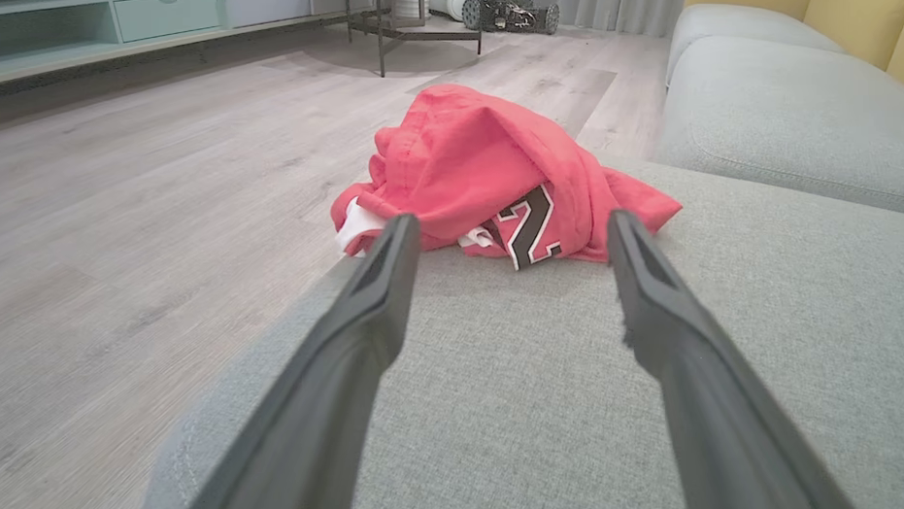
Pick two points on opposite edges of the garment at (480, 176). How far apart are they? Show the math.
True span ≈ 23.9 cm
Endpoints: (368, 167), (663, 192)
Span in the image = sqrt((663 - 368)^2 + (192 - 167)^2) = 296 px
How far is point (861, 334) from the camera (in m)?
0.29
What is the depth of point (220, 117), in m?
1.54
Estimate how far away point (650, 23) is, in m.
3.68
